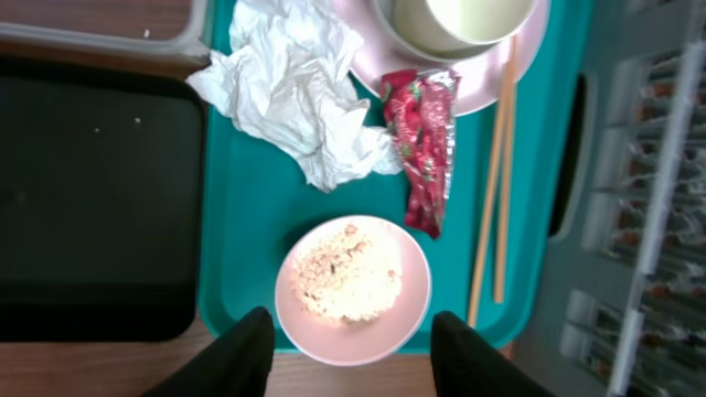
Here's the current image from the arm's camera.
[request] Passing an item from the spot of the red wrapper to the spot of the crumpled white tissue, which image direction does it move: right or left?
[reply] left
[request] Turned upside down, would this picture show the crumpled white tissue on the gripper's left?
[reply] no
